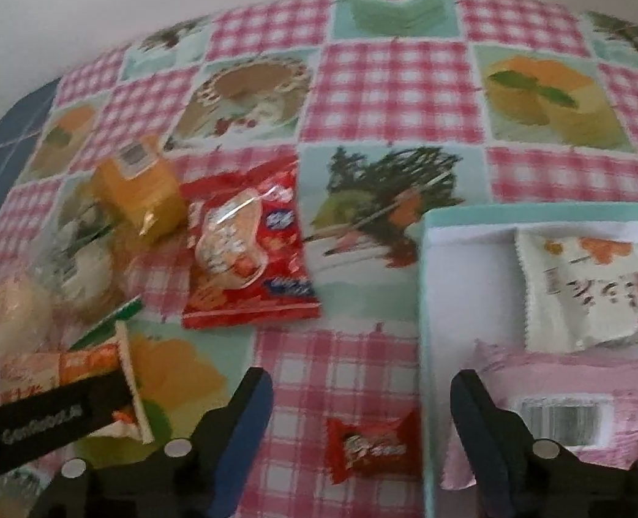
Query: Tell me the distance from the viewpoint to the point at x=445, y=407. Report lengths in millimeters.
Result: about 142 millimeters
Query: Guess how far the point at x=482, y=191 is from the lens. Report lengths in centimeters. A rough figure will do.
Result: about 20 centimeters
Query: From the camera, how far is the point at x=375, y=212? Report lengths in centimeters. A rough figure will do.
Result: about 21 centimeters
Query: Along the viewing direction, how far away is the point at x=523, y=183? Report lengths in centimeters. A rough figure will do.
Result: about 19 centimeters
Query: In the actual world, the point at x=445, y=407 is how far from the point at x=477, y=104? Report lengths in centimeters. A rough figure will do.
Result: about 20 centimeters
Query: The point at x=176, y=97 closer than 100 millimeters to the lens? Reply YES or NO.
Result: NO
